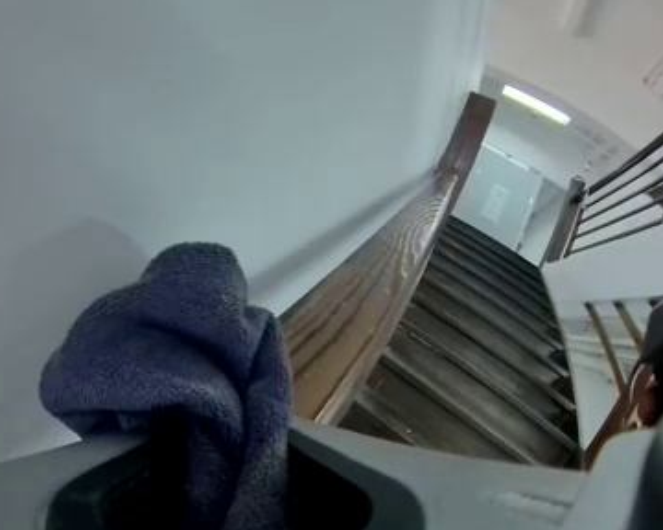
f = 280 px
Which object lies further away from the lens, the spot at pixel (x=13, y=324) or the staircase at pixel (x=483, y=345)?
the staircase at pixel (x=483, y=345)
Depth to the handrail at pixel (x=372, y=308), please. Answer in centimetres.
21.5 cm
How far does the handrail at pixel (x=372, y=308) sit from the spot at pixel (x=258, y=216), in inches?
4.3 in
